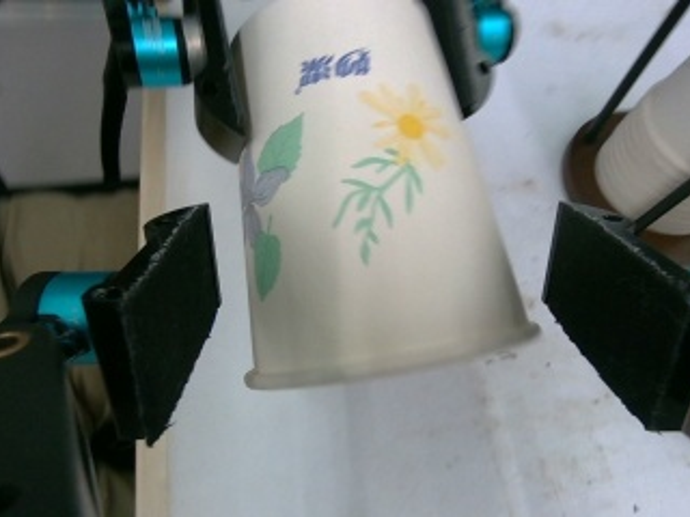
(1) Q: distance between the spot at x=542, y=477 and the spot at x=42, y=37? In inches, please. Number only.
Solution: 55.0
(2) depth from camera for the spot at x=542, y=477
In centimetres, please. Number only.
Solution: 20.6
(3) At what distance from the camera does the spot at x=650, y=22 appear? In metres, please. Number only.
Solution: 0.358
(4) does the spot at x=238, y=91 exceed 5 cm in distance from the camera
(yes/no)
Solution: yes
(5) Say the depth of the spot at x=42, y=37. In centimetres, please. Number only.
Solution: 113.4
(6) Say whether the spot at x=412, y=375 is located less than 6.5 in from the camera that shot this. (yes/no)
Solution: no
